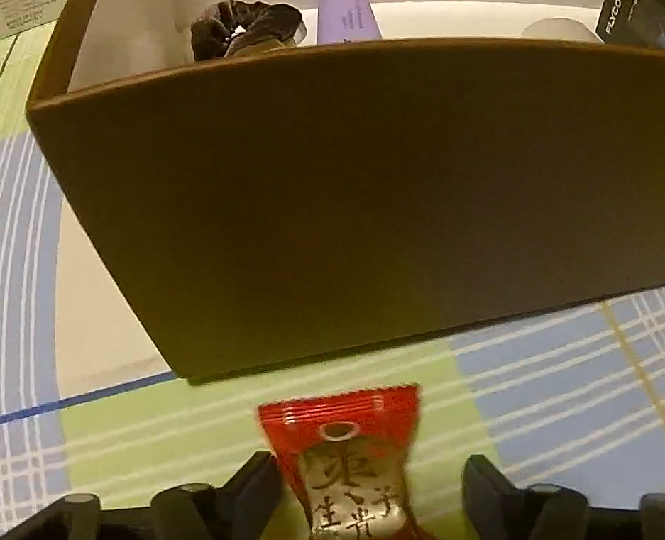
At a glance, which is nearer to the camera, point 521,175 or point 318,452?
point 521,175

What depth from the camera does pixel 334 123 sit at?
97mm

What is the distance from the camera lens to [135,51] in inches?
6.50

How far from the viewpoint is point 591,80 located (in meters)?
0.10

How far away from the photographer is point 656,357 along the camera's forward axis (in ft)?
0.59

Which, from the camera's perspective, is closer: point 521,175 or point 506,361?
point 521,175

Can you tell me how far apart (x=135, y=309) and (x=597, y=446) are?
0.16 meters

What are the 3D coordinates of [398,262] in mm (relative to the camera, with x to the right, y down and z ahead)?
(18, -2, 141)

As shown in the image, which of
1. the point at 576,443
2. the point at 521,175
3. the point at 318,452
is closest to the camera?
the point at 521,175

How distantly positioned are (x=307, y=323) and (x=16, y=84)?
0.28 m

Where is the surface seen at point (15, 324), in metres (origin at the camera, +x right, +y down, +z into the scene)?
(-0.131, 0.018, 0.190)

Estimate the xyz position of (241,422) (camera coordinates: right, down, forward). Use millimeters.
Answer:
(-31, 50, 170)

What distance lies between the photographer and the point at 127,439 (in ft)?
0.54

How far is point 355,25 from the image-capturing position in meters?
0.27

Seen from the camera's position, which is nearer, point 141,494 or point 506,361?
point 141,494

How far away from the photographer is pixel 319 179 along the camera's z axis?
0.11 m

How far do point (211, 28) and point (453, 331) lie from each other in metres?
0.19

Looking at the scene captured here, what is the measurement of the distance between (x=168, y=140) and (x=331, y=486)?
9.6 centimetres

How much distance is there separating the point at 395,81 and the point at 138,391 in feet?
0.46

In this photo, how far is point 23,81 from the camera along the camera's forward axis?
290 mm

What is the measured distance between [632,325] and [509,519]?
0.13m

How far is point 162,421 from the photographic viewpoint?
0.555ft

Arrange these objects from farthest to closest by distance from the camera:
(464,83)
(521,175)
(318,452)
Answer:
(318,452), (521,175), (464,83)
